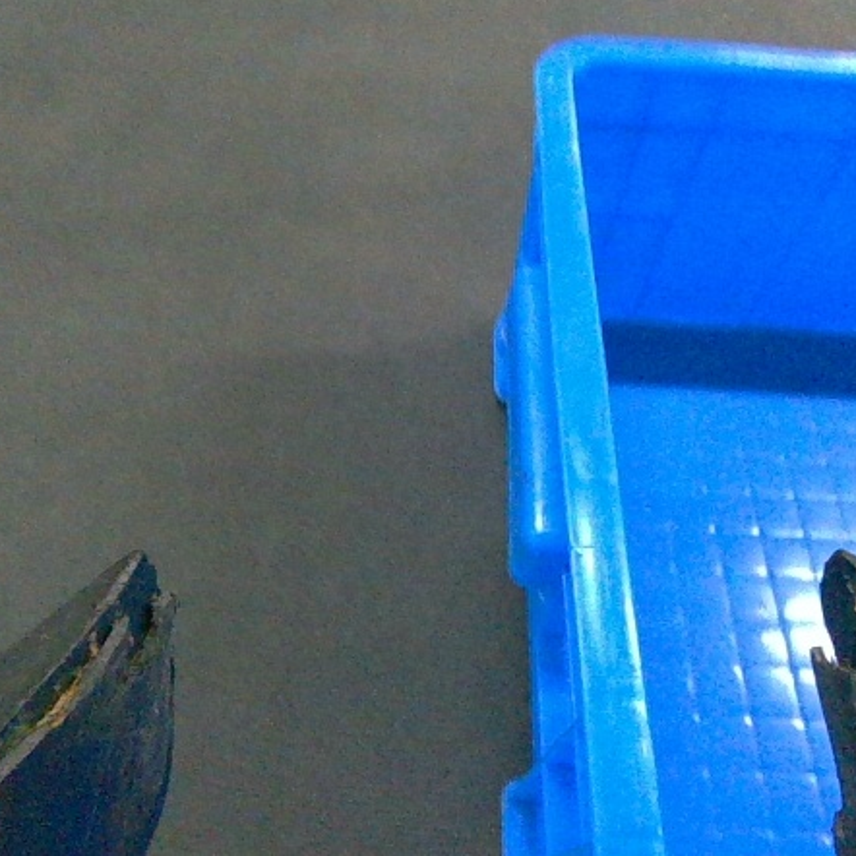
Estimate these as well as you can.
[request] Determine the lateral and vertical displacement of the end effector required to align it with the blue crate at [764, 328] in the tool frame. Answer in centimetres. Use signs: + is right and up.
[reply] 17.9, -11.2
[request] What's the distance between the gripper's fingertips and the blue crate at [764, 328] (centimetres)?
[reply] 38.3
